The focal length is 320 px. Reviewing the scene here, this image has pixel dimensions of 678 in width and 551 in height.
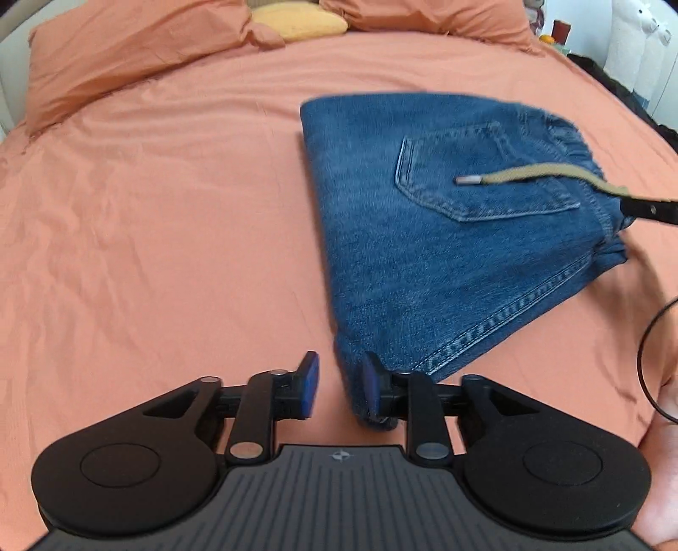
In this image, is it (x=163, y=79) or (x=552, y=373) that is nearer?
(x=552, y=373)

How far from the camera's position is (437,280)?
0.184 m

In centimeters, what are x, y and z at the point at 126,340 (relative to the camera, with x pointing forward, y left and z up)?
(19.7, 16.4, -4.6)

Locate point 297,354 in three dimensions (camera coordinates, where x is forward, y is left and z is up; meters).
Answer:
(0.194, 0.027, -0.047)

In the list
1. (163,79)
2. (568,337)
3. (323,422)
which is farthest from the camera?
(163,79)

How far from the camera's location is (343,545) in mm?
36

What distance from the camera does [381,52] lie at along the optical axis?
46.2 centimetres

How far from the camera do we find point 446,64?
446 mm

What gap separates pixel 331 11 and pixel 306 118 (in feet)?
1.741

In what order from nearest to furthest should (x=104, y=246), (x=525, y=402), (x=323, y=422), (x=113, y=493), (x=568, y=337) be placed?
(x=113, y=493) < (x=525, y=402) < (x=323, y=422) < (x=568, y=337) < (x=104, y=246)

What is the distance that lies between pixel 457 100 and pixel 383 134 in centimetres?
10.3

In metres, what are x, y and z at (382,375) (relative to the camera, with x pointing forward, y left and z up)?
(0.106, -0.015, -0.034)

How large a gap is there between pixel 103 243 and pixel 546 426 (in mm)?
352

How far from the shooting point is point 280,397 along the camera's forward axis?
90 mm

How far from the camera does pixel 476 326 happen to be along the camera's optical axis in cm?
17.3

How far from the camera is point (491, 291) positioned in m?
0.183

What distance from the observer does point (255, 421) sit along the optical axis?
0.070 meters

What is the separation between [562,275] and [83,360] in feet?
1.268

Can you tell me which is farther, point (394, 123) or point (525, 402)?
point (394, 123)

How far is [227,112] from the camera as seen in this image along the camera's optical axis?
0.353 meters

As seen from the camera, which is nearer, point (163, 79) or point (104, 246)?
point (104, 246)

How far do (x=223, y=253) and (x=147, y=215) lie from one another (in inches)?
4.29

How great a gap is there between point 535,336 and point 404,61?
490 millimetres
